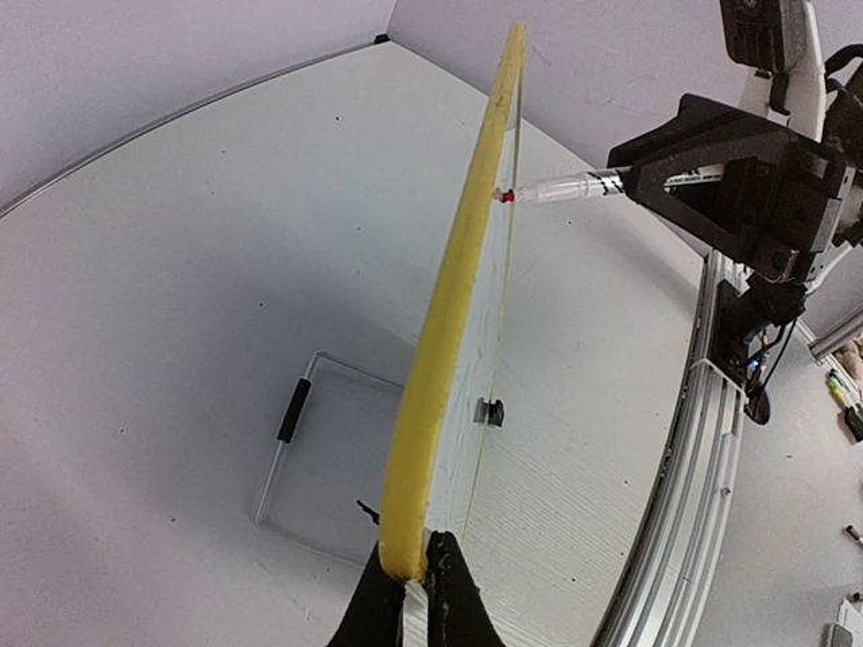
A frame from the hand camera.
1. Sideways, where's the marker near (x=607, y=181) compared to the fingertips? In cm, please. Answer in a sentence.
The side-to-side move that centers the gripper on the marker near (x=607, y=181) is 6.9 cm to the right.
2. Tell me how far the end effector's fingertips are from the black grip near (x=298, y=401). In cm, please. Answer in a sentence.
The separation between the fingertips and the black grip near (x=298, y=401) measures 27.8 cm.
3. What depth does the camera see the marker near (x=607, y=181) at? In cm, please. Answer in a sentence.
Along the camera's viewing axis, the marker near (x=607, y=181) is 15.6 cm out.
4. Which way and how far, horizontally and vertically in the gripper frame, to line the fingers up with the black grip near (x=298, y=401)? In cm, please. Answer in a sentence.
The alignment correction needed for the black grip near (x=298, y=401) in the tool frame is 9.8 cm to the left and 12.7 cm down.
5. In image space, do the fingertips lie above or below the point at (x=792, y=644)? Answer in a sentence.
In the camera image, the fingertips are above the point at (x=792, y=644).
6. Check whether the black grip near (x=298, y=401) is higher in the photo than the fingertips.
Yes.
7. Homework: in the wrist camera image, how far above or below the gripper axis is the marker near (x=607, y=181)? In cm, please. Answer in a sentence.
Relative to where the jaws point in the wrist view, the marker near (x=607, y=181) is 6.5 cm up.
